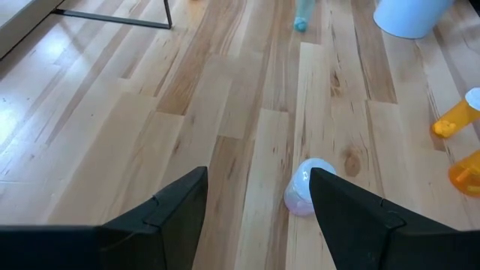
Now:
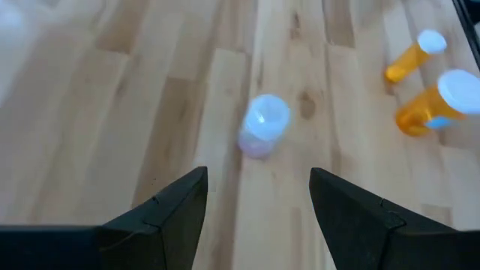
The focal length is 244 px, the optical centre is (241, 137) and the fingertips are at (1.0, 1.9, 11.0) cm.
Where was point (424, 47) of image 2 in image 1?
[473, 104]
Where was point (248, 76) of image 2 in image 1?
[292, 135]
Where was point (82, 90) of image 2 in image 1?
[145, 149]
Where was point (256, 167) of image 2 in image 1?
[301, 226]
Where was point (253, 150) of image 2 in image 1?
[299, 208]
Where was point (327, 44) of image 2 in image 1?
[368, 100]
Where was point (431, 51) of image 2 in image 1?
out of view
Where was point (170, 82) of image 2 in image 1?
[220, 141]
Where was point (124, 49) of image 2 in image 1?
[181, 111]
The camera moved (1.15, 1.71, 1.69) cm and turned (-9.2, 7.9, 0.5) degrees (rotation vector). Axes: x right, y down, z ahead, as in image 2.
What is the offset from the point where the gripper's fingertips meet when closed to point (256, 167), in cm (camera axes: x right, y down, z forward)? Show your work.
Match in image 1: (301, 226)
Lens distortion: small
With the camera's turn undone = (301, 226) rotated by (9.2, -7.9, -0.5) degrees = (265, 182)
Parallax in y = 182 − 167 = 15 px
Pixels from centre = 182 − 137 = 45 px
Depth = (focal length × move down − pixels from centre × move ahead) ÷ parallax = (244 × 1.71 − 45 × 1.69) ÷ 15 = (417.24 − 76.05) ÷ 15 = 341.19 ÷ 15 = 22.7 cm
Right of the camera = (x − centre x) × depth ÷ focal length = (256 − 241) × 22.7 ÷ 244 = 1.4 cm
Down from the camera = (y − centre y) × depth ÷ focal length = (167 − 137) × 22.7 ÷ 244 = 2.8 cm
Offset = (right, down, depth) − fingertips = (1.4, 2.8, 22.7) − (1.0, 1.9, 11.0) = (0.4, 0.9, 11.7) cm
Would closing now pinch that exact spot? no
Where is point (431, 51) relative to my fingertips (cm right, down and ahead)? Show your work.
Match in image 1: out of view, so can't triangulate
Estimated depth ≈ 24.6 cm
Right of the camera ≈ 19.4 cm
Down from the camera ≈ -8.8 cm
Offset = (right, down, depth) − fingertips = (19.4, -8.8, 24.6) − (1.0, 1.9, 11.0) = (18.4, -10.7, 13.6) cm
Would closing now pinch that exact spot? no
